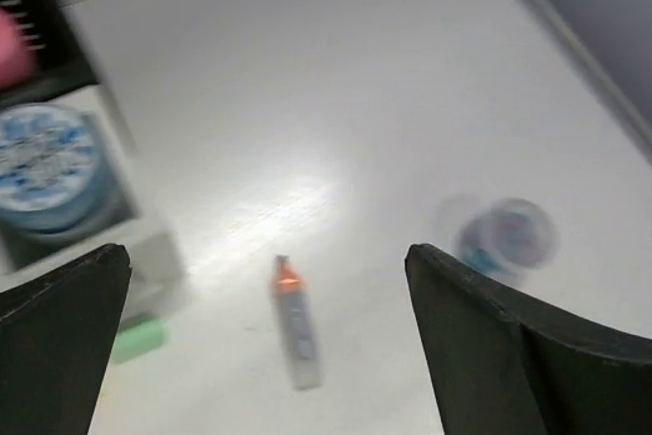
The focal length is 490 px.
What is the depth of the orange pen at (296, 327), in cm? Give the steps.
Real size ≈ 10.4 cm
Edges: (281, 257), (309, 388)
Size in pixels = √((309 − 281)² + (388 − 257)²) = 134 px
Depth = focal length × real size ÷ size in pixels = 490 × 10.4 ÷ 134 = 38.0 cm
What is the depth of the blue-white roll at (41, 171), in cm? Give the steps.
Real size ≈ 6.7 cm
Edges: (14, 108), (66, 229)
Size in pixels = √((66 − 14)² + (229 − 108)²) = 132 px
Depth = focal length × real size ÷ size in pixels = 490 × 6.7 ÷ 132 = 24.9 cm
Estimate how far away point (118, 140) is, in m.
0.289
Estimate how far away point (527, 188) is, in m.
0.463
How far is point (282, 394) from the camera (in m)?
0.377
